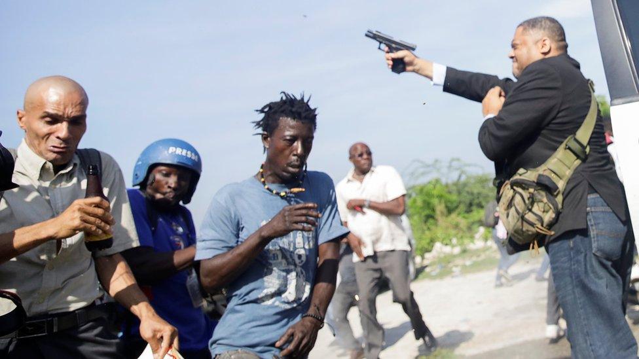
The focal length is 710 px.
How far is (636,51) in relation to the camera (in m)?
3.29

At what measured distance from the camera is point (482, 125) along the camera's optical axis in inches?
151

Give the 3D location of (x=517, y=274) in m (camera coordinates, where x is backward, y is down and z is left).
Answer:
(-11.16, 1.51, -3.12)

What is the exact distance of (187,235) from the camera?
438 centimetres

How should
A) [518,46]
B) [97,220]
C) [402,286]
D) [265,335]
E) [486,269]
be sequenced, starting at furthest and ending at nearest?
1. [486,269]
2. [402,286]
3. [518,46]
4. [265,335]
5. [97,220]

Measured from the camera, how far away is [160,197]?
13.9 feet

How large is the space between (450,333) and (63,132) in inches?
229

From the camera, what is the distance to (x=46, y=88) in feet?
10.5

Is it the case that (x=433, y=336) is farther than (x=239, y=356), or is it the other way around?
(x=433, y=336)

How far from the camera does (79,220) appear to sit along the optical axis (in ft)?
9.00

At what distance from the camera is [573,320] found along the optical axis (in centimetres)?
353

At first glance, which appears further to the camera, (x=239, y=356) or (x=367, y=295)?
(x=367, y=295)

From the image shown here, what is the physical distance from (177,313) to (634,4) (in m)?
2.90

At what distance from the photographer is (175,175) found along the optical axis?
429 centimetres

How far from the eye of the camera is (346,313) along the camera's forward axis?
7.99 meters

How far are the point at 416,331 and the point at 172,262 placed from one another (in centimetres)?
388

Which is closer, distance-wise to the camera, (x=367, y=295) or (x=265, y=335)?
(x=265, y=335)

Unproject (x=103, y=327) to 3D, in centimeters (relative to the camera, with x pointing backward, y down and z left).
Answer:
(-330, 69, 101)

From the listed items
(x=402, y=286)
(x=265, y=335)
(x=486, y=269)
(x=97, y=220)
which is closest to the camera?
(x=97, y=220)

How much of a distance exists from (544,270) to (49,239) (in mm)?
8605

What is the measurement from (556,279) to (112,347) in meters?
2.22

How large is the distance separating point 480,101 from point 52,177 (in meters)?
2.56

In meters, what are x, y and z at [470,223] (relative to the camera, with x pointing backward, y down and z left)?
(-15.36, 0.95, -3.28)
